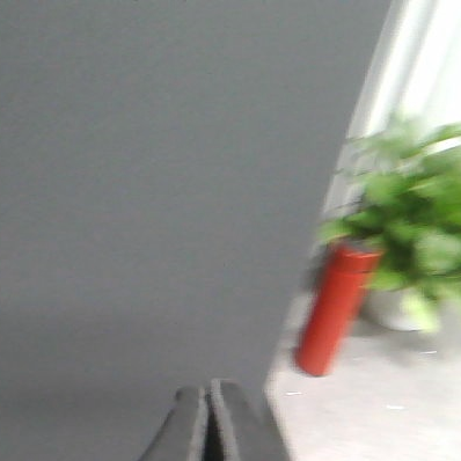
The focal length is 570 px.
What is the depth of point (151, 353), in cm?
50.1
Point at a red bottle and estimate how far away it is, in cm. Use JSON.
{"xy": [352, 261], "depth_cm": 79.0}
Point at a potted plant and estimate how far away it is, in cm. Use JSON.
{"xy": [443, 222], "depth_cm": 91.2}
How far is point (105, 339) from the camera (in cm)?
48.3
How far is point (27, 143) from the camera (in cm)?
38.9
